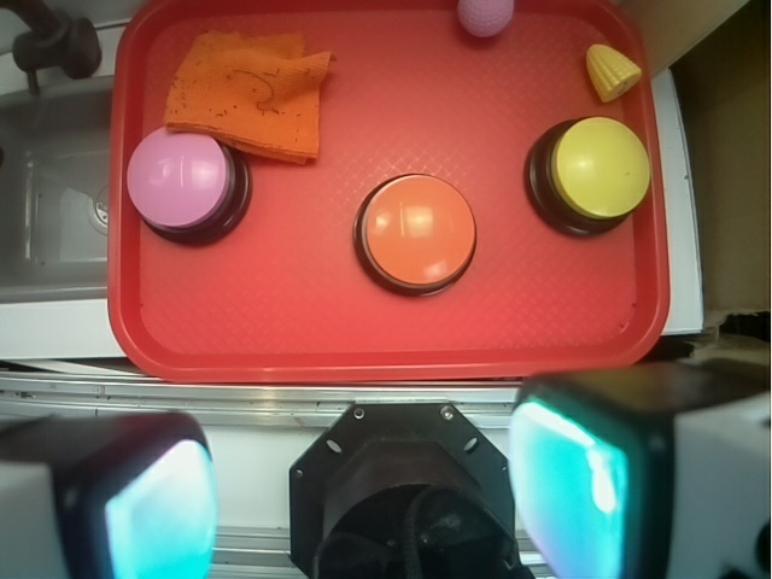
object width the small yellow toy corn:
3 centimetres
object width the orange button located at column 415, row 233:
8 centimetres
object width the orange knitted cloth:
10 centimetres
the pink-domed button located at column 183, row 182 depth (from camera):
26 centimetres
